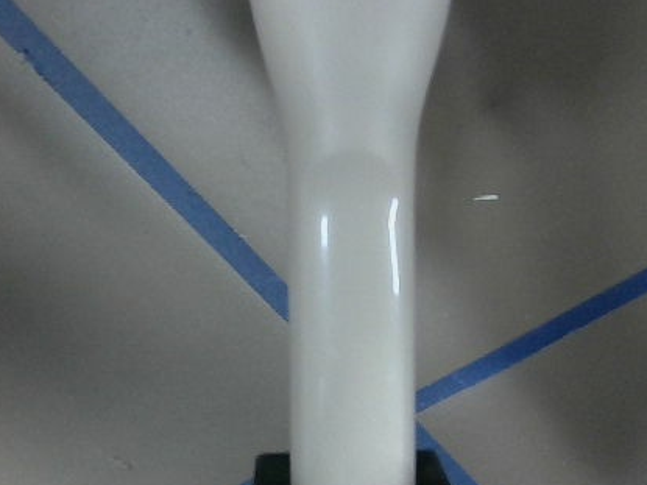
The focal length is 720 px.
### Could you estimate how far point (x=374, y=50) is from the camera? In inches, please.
4.7 in.

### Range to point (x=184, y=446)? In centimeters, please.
28.2 cm.

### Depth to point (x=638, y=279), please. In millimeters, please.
Roughly 244 mm from the viewpoint.

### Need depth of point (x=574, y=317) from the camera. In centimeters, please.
I'd estimate 25.2 cm.

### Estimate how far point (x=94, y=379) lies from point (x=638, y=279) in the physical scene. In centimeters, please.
They're about 19.2 cm apart.

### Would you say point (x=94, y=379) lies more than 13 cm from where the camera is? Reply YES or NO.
YES.

